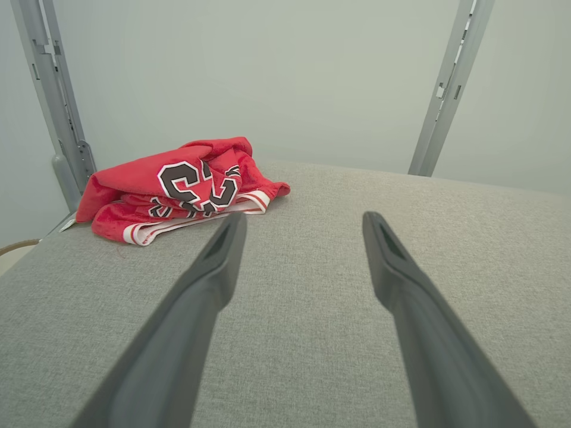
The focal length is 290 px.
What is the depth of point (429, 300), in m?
0.071
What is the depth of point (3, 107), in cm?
56.5
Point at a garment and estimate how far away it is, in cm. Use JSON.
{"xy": [180, 188], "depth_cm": 32.0}
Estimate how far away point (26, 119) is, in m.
0.629
